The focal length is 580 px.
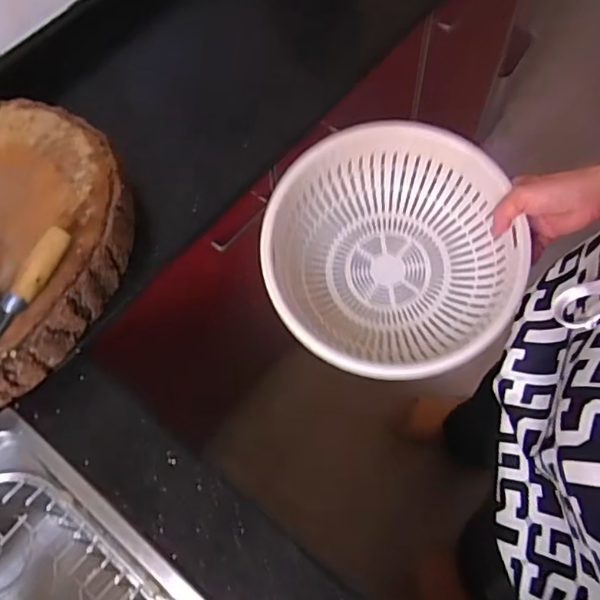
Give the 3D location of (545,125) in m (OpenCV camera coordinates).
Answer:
(0.769, -0.547, 1.809)

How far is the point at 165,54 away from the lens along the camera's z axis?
0.952 meters

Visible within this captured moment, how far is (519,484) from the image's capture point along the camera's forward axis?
1.297ft

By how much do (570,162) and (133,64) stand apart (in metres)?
1.435

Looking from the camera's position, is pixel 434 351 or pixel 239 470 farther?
pixel 239 470

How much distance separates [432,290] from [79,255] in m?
0.395

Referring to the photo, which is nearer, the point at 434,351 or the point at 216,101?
the point at 434,351

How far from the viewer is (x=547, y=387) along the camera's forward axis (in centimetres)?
37.6

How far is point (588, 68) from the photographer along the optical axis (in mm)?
1748

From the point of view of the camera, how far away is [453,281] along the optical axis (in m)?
0.678

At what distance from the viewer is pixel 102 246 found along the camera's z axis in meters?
0.612

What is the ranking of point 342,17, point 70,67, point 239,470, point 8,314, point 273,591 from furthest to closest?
1. point 239,470
2. point 342,17
3. point 70,67
4. point 8,314
5. point 273,591

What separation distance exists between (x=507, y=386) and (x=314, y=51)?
2.649ft

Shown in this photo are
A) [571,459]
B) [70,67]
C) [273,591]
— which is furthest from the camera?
[70,67]

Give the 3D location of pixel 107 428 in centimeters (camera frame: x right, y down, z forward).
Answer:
(-19.6, 13.1, 59.0)

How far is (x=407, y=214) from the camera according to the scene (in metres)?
0.704

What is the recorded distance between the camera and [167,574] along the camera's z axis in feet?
1.700

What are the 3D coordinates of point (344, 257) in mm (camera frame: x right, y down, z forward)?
(53, -52, 698)

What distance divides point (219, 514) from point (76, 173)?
40.0 cm

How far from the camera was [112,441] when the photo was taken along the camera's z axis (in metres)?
0.581

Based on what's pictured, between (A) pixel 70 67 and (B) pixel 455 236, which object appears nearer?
(B) pixel 455 236

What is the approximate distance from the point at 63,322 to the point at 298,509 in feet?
3.405

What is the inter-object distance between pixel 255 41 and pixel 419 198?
480mm
